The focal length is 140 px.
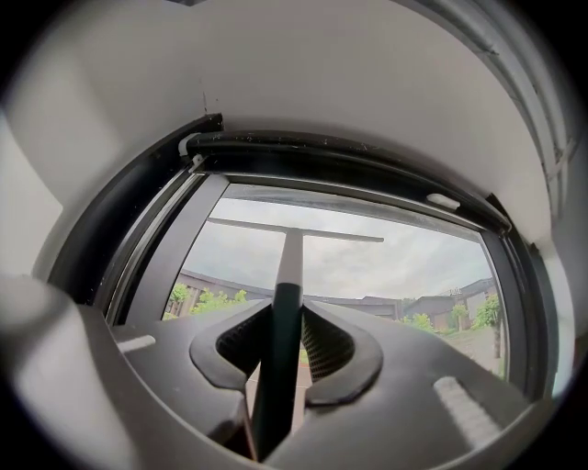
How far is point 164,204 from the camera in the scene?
0.12 m

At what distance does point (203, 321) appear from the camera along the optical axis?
0.06 meters

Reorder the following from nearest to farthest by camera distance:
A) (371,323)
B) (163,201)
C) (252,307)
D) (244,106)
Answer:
1. (371,323)
2. (252,307)
3. (163,201)
4. (244,106)

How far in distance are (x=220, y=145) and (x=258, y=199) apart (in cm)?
11.4

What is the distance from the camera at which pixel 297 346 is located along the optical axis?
72mm

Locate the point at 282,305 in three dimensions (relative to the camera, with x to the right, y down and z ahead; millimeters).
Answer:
(-6, 52, 92)

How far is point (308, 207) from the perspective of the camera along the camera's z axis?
24.6 centimetres

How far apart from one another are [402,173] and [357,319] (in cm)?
18.8

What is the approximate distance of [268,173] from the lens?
15.6 centimetres

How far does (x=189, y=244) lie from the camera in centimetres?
17.2

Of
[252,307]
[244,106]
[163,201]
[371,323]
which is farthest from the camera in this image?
[244,106]

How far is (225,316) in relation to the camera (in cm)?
7.0

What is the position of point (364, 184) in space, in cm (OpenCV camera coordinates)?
(8.9, -5.8, 15.2)

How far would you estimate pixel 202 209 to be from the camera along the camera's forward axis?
0.19 m

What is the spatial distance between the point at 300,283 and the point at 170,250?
157 mm

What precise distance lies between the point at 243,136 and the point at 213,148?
0.04 m

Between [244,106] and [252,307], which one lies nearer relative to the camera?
[252,307]

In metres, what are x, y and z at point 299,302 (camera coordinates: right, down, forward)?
(0.006, 0.052, 0.094)

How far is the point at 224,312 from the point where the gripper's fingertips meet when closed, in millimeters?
47

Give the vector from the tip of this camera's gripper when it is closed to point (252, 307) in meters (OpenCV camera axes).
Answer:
(-0.019, -0.002, -0.022)

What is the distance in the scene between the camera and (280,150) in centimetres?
15.3

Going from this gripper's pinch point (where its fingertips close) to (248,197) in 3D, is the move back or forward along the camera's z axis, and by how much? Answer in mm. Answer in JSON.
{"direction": "forward", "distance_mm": 143}

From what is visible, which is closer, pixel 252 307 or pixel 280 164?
pixel 252 307

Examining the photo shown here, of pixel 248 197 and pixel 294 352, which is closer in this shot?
pixel 294 352

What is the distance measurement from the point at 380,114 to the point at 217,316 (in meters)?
0.36

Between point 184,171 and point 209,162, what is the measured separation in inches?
1.44

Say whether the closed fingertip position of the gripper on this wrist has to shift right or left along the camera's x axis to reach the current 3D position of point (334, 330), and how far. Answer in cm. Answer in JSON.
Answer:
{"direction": "right", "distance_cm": 3.1}
